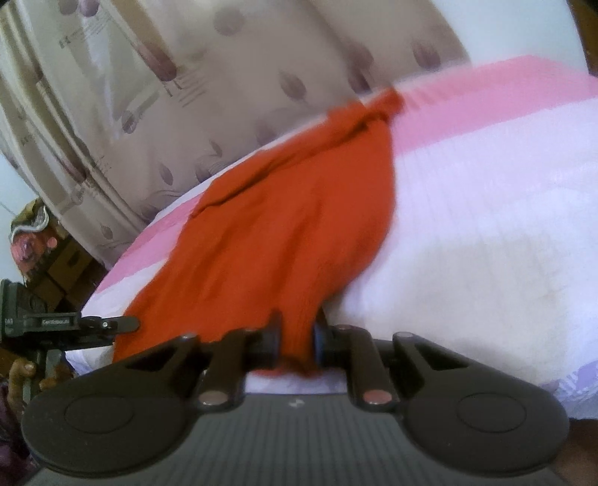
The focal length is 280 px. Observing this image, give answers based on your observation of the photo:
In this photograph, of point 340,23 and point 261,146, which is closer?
point 340,23

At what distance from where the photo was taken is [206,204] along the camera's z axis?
47.3cm

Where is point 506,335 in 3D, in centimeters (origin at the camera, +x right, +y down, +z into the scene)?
(8.9, 3.7, 9.1)

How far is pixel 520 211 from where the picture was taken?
0.409ft

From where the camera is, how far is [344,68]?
0.505 meters

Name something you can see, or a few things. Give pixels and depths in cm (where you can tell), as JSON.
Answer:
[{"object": "curtain", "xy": [187, 93], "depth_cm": 57.0}, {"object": "orange garment", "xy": [291, 224]}]

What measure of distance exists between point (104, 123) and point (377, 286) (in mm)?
951

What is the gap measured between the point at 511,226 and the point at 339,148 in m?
0.258

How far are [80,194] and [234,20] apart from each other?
869 mm

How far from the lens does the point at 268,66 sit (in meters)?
0.534

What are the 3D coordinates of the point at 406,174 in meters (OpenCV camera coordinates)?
(0.090, -0.064, 0.220)

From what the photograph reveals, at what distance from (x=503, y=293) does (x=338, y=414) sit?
105 mm

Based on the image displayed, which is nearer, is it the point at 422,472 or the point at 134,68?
the point at 422,472

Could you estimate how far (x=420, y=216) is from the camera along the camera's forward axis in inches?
6.96

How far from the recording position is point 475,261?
0.420 feet

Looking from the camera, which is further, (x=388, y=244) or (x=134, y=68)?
(x=134, y=68)

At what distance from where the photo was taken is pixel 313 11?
0.425 metres

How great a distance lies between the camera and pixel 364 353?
3.05 inches
